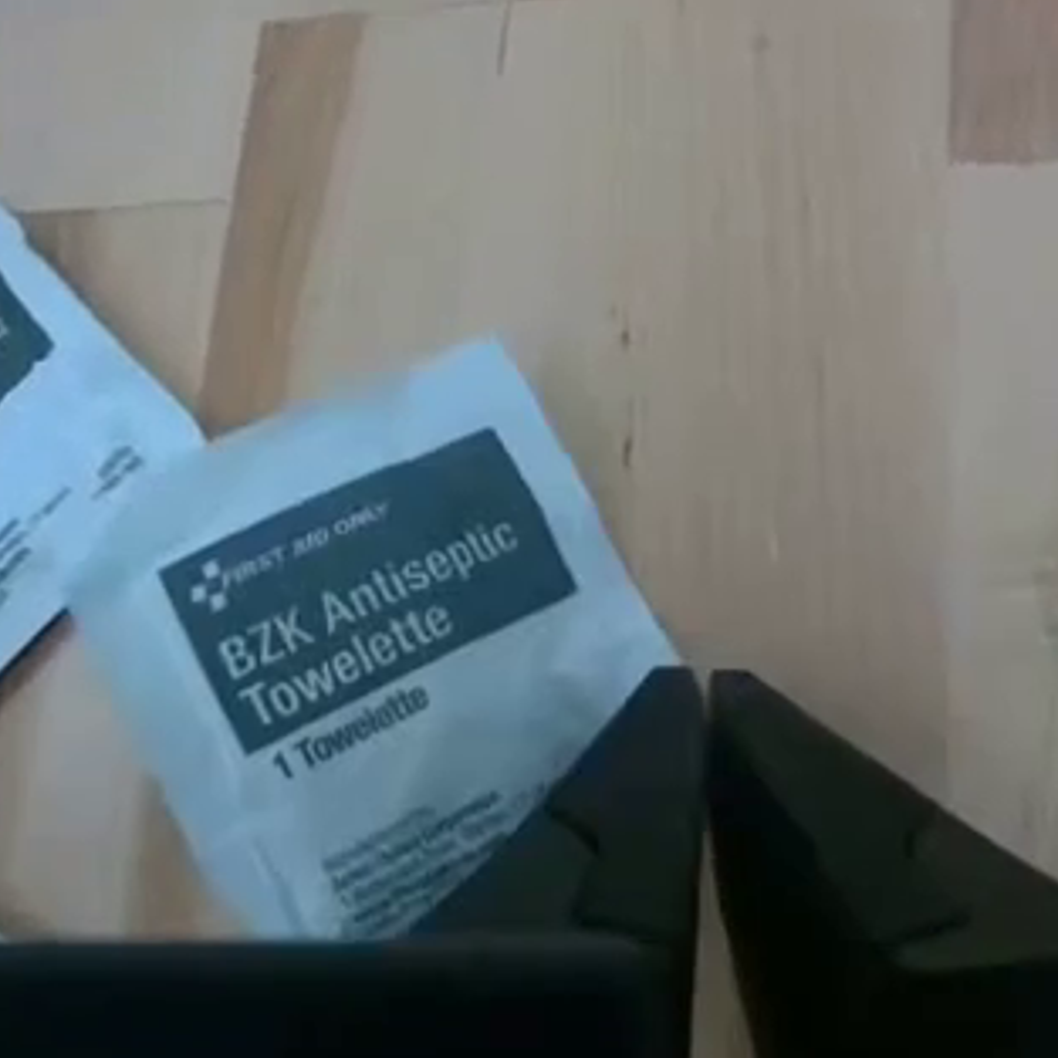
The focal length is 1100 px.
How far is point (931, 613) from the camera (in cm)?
10.4
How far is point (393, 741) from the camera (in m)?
0.107
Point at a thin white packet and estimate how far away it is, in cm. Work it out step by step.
Position in the image: (370, 623)
Edges: (154, 769), (600, 528)
Apparent size = √((600 − 154)² + (769 − 528)²) = 507 px
Actual size ≈ 5.1 cm
Depth = focal length × actual size ÷ apparent size = 1100 × 5.1 ÷ 507 = 11.1 cm
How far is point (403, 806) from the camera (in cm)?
10.7
